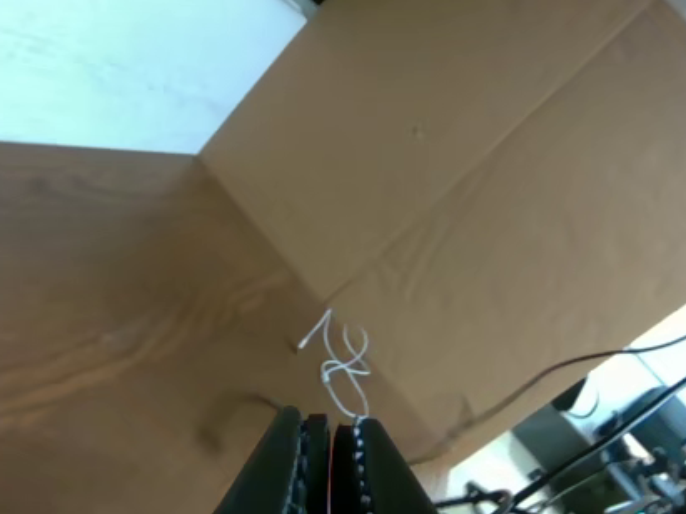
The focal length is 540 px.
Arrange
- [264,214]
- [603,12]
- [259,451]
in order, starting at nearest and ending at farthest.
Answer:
[259,451], [603,12], [264,214]

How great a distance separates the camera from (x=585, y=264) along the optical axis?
3.080 feet

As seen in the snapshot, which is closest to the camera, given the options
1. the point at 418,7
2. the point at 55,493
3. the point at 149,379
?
the point at 55,493

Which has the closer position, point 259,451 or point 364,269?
point 259,451

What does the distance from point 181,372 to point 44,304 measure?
17.3 cm

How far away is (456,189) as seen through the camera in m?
0.982

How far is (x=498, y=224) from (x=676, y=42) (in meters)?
0.385

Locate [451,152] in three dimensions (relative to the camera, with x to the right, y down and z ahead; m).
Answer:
(0.192, -0.186, 0.973)

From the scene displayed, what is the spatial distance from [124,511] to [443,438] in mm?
731

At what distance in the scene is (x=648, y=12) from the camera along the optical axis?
2.781 ft

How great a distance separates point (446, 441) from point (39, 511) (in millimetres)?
809

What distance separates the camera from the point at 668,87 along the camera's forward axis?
85.7 cm

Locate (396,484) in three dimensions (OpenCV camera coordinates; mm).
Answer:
(7, 29, 69)

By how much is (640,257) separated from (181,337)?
74.3 centimetres

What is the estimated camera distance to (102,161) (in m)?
0.839

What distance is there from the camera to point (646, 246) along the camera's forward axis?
90.5cm

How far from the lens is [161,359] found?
637mm

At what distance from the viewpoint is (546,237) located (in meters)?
0.950

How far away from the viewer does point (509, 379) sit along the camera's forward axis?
1.012m

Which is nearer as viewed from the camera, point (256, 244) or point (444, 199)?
point (444, 199)

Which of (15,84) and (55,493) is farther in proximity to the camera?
(15,84)

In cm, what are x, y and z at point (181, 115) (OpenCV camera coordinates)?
(-29.2, -25.3, 96.5)

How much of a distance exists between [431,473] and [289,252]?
492mm
